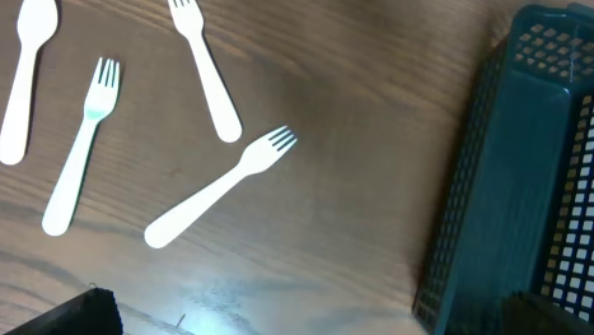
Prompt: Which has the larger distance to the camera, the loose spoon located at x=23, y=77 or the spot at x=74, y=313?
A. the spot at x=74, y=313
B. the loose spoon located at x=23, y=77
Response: B

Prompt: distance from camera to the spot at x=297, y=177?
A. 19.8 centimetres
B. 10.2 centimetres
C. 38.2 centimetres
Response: C

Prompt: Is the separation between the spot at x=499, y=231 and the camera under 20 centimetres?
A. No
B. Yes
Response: A

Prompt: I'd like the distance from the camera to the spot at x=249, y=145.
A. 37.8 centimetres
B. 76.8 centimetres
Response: A

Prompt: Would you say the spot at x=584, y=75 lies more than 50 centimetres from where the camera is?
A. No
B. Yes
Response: A

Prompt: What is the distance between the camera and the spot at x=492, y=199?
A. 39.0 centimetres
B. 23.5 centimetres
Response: A

